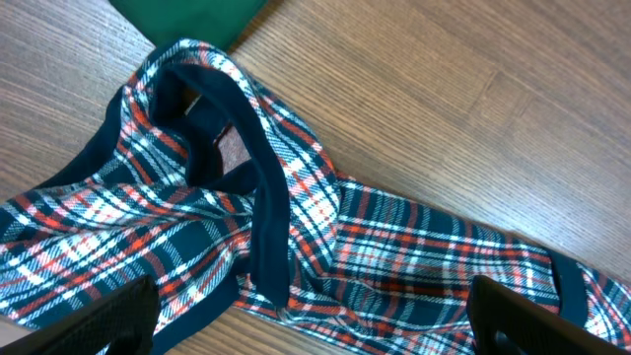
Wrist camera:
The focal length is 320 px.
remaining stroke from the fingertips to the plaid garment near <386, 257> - 0.114 m
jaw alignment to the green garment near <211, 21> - 0.059 m left, 0.073 m up
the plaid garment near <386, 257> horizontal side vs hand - Right
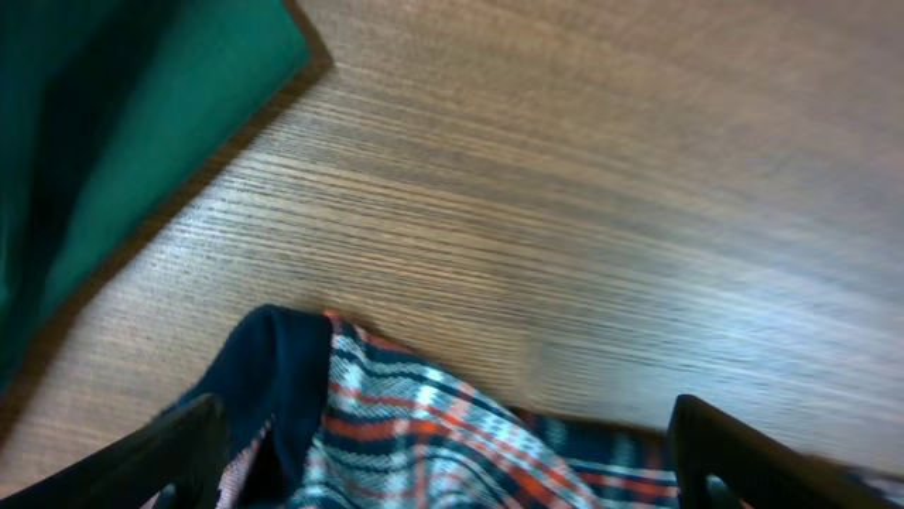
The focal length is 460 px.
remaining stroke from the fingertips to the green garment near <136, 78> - 0.061 m
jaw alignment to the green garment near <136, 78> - 0.085 m left, 0.061 m up
